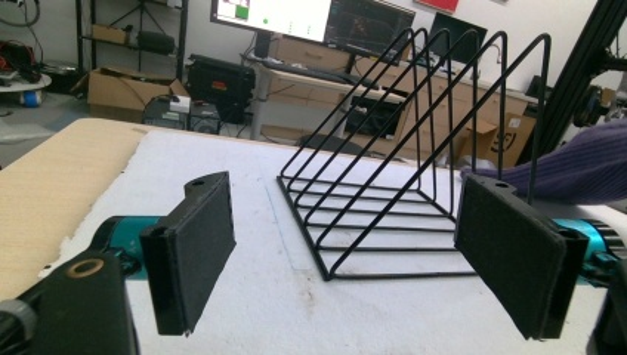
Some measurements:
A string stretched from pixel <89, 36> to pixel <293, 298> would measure 3.02 m.
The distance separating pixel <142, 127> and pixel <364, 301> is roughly 0.39 m.
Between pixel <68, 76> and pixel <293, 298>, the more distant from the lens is pixel <68, 76>.
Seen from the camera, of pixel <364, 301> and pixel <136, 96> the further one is pixel <136, 96>.
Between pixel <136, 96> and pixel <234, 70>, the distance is 0.81 m.
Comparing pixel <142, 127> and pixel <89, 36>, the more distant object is pixel <89, 36>.
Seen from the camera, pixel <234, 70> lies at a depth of 2.69 m.
